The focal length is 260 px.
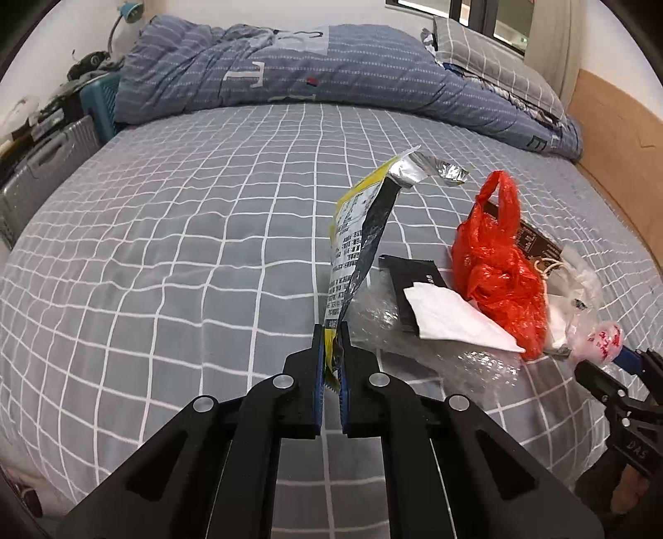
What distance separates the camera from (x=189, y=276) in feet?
0.726

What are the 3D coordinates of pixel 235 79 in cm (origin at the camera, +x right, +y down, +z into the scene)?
(-28.6, -59.2, 58.1)

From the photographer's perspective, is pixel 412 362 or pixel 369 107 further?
pixel 369 107

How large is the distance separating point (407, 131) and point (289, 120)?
30.7 cm

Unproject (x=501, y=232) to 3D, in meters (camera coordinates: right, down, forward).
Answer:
(0.149, -0.034, 0.181)

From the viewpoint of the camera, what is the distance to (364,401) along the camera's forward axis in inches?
2.78

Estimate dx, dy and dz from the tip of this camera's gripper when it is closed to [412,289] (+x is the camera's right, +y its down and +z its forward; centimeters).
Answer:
(6.2, -2.2, 5.1)

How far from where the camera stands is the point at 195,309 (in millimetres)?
198

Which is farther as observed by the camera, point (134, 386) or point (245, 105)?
point (245, 105)

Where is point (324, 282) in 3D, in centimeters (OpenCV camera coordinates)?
(-0.4, 1.0, 22.9)

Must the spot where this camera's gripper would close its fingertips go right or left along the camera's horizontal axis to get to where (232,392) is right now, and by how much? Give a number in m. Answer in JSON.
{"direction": "left", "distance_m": 0.067}

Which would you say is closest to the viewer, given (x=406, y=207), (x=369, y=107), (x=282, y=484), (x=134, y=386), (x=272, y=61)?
(x=282, y=484)

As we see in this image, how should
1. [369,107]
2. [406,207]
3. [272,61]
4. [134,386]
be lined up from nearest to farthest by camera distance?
[134,386] < [406,207] < [272,61] < [369,107]

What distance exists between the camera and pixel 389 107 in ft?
2.260

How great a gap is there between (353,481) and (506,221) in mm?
228

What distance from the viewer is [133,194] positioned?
317 mm

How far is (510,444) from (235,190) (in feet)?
1.205

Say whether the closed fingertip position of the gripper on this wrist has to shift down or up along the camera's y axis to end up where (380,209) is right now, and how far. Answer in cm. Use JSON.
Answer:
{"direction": "up", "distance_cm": 6.0}

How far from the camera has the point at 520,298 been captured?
17.9cm

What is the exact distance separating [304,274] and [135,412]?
19.5 cm

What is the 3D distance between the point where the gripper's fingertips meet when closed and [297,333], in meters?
0.069

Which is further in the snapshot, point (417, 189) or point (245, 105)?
point (245, 105)

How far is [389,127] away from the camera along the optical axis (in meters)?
0.578

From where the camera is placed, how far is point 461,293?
21.7cm

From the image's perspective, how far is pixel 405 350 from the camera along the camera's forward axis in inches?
6.87

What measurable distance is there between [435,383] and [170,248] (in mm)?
291

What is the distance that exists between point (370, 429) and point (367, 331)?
0.118m
